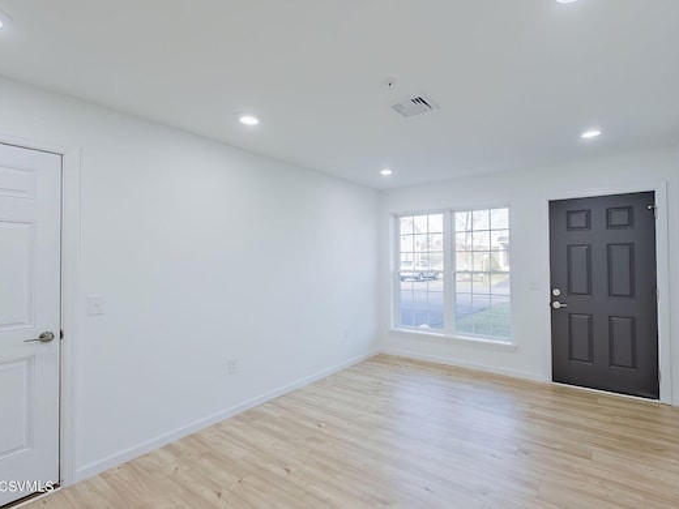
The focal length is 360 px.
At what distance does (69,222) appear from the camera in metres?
2.50

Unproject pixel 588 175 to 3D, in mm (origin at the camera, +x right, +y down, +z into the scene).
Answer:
(2741, -868, 3686)

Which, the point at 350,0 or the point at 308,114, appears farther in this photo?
the point at 308,114

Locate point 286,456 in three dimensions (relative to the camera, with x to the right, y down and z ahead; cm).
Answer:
(-38, 149, 268)

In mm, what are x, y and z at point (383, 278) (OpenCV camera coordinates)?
(698, 372, 5437)

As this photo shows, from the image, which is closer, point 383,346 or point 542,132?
point 542,132

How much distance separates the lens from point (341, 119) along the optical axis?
9.06 feet

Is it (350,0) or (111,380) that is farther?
(111,380)

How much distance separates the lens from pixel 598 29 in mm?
1586

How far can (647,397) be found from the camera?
3.34 meters

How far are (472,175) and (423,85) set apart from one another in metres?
2.60

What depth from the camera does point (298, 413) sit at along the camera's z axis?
3.42 metres

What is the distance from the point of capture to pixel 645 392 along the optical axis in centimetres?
336

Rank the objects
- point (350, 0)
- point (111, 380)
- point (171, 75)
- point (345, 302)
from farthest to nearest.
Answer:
point (345, 302) → point (111, 380) → point (171, 75) → point (350, 0)

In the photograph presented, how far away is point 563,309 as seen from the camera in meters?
3.87

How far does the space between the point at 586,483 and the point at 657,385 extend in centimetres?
198

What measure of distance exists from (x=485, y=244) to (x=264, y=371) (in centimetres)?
311

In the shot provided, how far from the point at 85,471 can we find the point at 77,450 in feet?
0.52

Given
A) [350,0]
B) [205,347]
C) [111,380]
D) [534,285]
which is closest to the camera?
[350,0]

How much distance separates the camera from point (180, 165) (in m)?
3.10

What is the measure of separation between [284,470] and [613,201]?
4.02m

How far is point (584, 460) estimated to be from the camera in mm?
2392

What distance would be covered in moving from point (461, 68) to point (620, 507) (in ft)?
8.80
